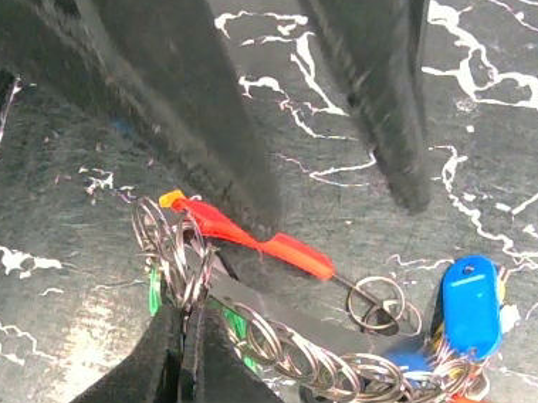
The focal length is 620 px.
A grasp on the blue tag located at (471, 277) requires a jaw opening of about two centimetres.
